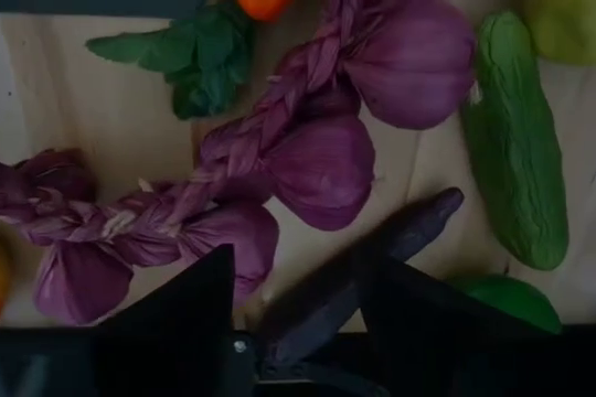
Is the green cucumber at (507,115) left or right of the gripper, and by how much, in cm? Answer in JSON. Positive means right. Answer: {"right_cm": 11.4}
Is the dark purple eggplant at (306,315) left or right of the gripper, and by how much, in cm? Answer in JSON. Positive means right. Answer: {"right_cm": 1.4}
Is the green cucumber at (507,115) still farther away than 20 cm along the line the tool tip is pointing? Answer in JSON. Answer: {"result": false}
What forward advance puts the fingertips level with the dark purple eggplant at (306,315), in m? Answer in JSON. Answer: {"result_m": 0.096}
